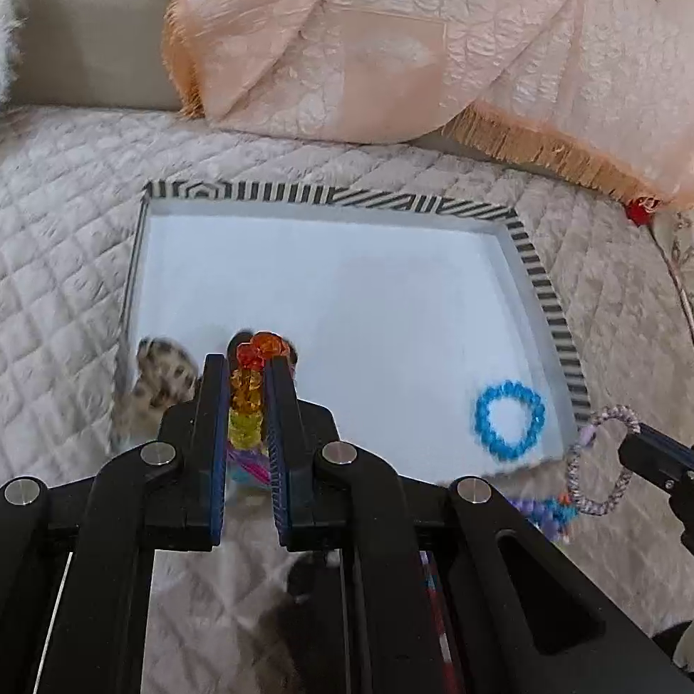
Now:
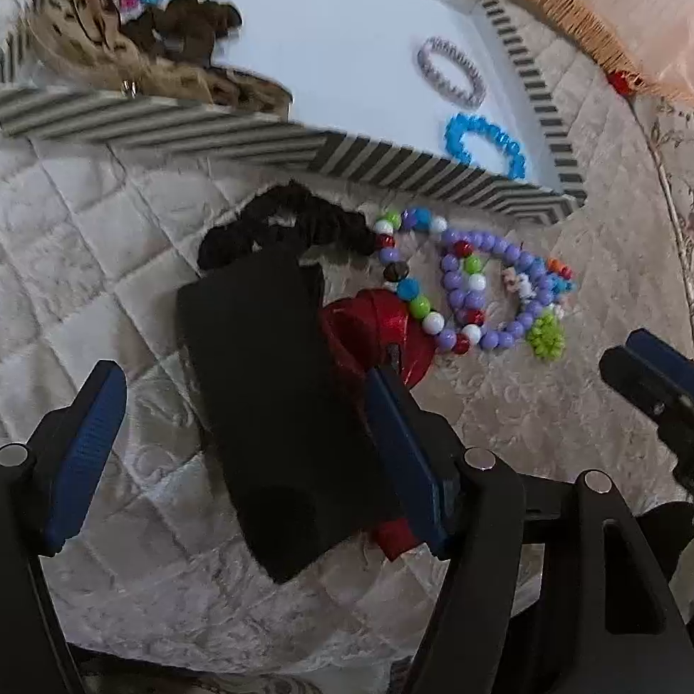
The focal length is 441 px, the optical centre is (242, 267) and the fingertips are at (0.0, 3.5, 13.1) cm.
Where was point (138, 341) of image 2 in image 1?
[253, 641]
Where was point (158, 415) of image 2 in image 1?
[270, 679]
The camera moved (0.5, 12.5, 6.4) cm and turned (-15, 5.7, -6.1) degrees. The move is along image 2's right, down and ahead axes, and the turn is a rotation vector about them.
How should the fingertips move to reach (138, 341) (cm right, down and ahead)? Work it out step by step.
In image 1: (253, 641)
Lens distortion: too large to triangulate
Depth by eye ≈ 16.0 cm
Right of the camera ≈ -3.9 cm
Down from the camera ≈ 2.8 cm
Offset = (right, down, depth) - fingertips = (-3.9, 2.8, 16.0) - (0.0, 3.5, 13.1) = (-3.9, -0.7, 2.9) cm
Between the fingers? no
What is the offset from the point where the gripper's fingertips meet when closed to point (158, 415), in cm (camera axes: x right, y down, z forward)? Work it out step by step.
In image 1: (270, 679)
Lens distortion: too large to triangulate
Depth by eye ≈ 15.1 cm
Right of the camera ≈ -3.0 cm
Down from the camera ≈ 5.4 cm
Offset = (right, down, depth) - fingertips = (-3.0, 5.4, 15.1) - (0.0, 3.5, 13.1) = (-3.0, 1.9, 2.0) cm
Between the fingers? no
